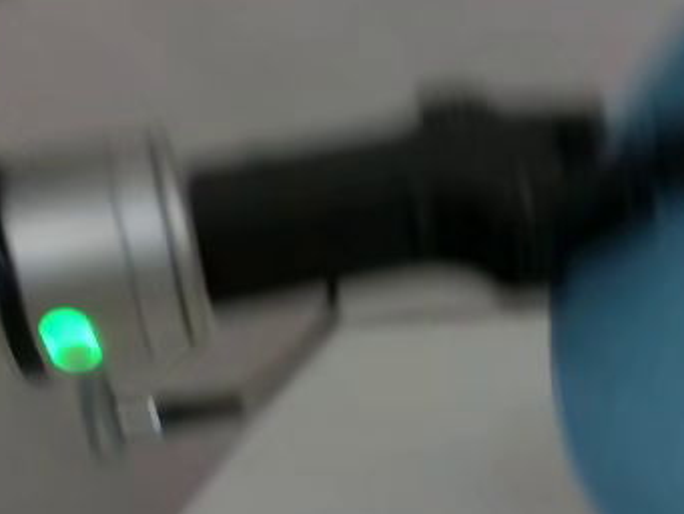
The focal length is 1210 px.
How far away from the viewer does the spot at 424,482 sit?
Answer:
0.653 metres.
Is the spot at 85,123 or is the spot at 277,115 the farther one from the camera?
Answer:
The spot at 85,123.
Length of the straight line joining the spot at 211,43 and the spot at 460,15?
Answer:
0.176 metres.
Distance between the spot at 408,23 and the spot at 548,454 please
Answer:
0.220 metres.
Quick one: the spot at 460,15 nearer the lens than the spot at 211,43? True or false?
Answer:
True.
